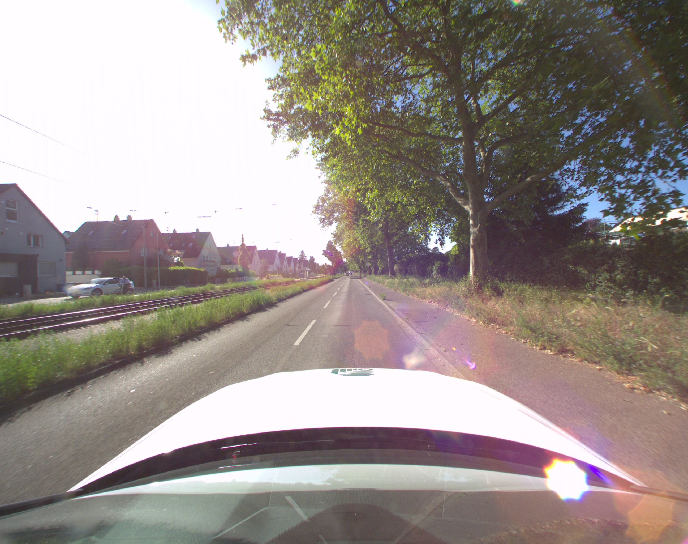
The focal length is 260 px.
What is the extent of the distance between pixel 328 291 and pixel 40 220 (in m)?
29.4

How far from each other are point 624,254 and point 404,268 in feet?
142

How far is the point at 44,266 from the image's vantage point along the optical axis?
25.8 metres

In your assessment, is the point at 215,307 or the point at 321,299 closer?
the point at 215,307

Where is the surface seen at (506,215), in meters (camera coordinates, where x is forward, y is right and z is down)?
(13.98, 8.58, -2.96)

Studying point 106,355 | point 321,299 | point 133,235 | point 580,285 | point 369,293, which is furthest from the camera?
point 133,235

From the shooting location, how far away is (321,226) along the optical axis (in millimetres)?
26632

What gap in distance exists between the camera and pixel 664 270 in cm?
813

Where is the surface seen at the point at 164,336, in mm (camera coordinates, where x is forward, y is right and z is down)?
(5653, -4056, 1420)

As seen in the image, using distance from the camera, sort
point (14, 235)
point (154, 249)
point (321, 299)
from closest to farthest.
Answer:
point (321, 299)
point (14, 235)
point (154, 249)

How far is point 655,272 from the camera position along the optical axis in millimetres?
8408

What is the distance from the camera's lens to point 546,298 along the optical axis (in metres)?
6.93

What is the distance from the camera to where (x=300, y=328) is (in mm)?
7537

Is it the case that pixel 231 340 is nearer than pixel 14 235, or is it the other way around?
pixel 231 340

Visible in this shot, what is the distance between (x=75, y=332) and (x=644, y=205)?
1385 cm

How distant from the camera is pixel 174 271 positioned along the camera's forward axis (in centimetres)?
3552

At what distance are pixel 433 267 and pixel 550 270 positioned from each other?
18533 mm

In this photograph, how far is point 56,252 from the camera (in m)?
26.7

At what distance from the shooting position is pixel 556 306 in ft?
19.9

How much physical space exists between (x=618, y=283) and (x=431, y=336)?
355 inches

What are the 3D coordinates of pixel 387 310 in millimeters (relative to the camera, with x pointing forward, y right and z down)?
(10682, 1587, 1638)

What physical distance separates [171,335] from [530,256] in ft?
54.0

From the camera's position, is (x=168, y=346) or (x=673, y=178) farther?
(x=168, y=346)
